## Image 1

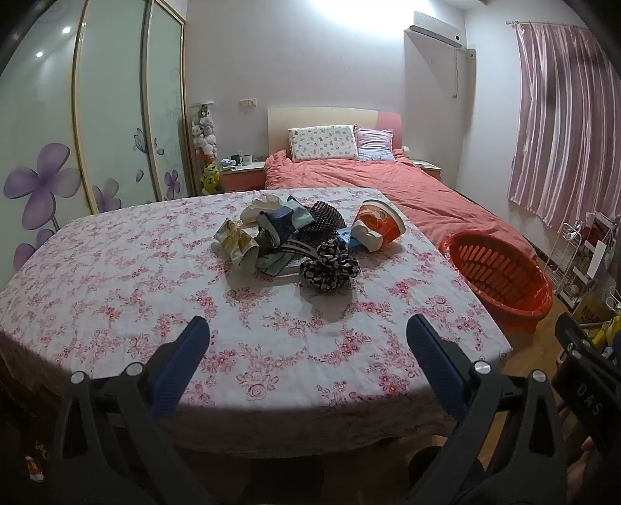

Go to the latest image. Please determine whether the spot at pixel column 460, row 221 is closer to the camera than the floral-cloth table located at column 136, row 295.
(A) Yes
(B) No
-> (B)
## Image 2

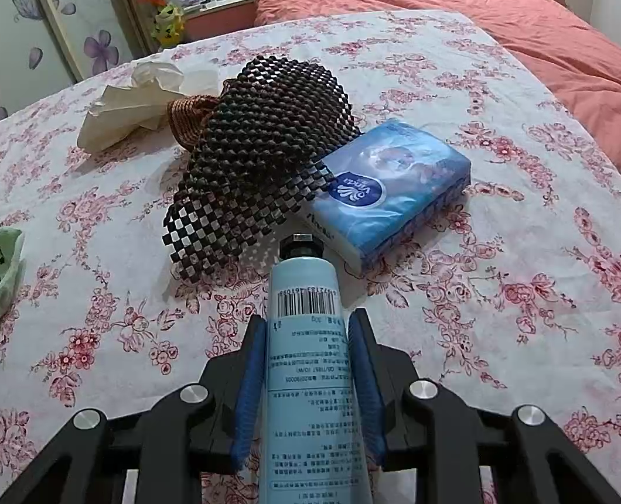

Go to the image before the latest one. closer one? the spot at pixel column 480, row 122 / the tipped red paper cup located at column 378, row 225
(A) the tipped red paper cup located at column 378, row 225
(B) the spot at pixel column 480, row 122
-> (A)
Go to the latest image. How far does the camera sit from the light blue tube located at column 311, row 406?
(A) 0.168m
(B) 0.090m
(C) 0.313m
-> (B)
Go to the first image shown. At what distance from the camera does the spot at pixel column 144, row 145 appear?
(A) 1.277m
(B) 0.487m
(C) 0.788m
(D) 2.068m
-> (A)
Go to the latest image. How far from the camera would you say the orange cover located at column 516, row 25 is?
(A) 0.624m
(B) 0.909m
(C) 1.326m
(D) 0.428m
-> (B)
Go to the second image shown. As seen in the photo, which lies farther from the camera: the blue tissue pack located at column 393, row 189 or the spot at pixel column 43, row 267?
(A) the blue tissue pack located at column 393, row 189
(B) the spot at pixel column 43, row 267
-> (B)
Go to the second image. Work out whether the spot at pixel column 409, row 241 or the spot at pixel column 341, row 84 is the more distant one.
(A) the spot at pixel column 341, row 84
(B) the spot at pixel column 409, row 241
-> (A)
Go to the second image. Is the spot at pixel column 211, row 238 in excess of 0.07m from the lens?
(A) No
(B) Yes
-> (B)
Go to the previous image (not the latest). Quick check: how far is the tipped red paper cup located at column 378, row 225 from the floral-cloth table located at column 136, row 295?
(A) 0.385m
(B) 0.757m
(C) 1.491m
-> (A)
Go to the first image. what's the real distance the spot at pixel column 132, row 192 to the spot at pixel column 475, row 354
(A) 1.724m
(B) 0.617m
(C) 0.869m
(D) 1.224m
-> (A)
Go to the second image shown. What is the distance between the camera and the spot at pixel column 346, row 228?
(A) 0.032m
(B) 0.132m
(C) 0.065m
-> (B)
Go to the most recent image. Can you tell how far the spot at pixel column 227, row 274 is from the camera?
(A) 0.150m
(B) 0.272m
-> (A)
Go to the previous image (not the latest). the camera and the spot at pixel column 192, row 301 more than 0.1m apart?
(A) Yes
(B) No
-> (A)
